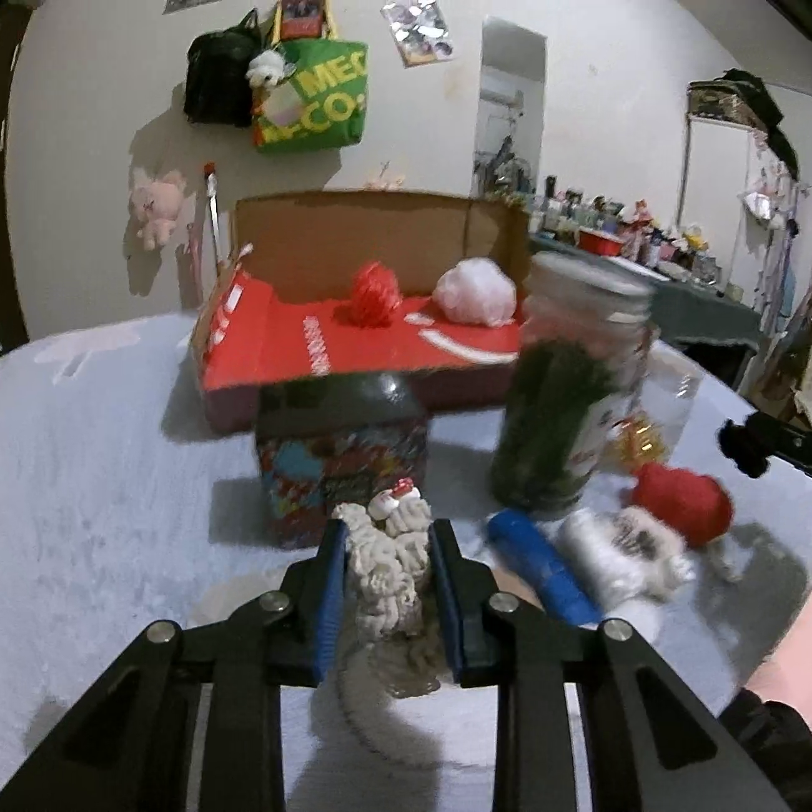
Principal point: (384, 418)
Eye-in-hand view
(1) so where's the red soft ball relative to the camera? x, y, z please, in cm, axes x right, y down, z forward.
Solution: 16.5, 3.8, 16.8
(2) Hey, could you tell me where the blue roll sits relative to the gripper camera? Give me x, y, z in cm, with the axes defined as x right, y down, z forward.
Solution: 6.6, 6.0, 14.6
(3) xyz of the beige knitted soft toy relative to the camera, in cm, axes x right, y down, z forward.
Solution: 0.0, 4.2, 10.3
